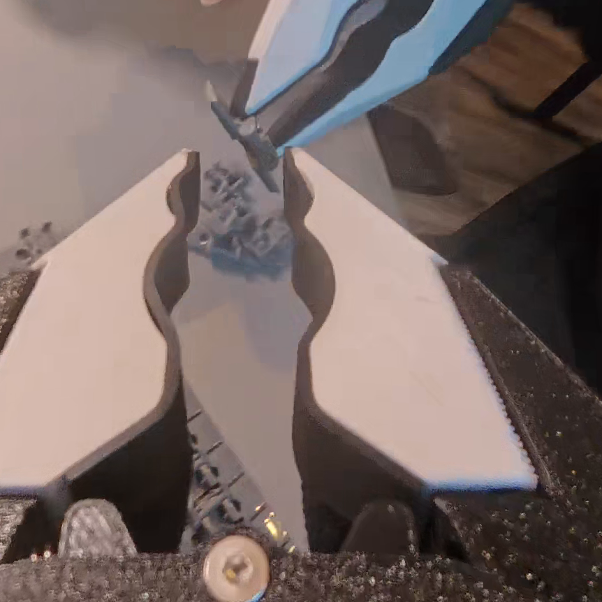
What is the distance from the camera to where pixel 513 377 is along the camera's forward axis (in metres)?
0.08

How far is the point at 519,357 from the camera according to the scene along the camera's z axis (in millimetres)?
85

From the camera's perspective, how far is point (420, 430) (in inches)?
2.92

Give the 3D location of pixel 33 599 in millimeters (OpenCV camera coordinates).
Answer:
(-24, 26, 53)

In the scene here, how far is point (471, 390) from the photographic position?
0.08 m

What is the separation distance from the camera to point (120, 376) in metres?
0.08

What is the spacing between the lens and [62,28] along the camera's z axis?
257 mm

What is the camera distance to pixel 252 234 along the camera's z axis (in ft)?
0.82

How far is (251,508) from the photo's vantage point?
19.5cm

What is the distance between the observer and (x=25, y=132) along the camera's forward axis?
0.22 metres

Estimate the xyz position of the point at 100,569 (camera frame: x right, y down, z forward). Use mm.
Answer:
(-19, 24, 55)
